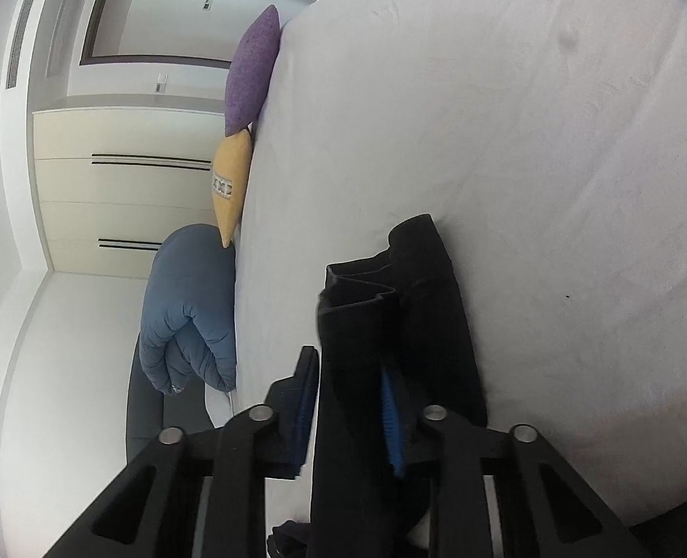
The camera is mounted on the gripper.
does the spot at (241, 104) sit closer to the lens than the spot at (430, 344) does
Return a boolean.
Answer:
False
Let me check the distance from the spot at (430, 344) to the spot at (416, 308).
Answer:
1.5 centimetres
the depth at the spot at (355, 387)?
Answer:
11.2 centimetres
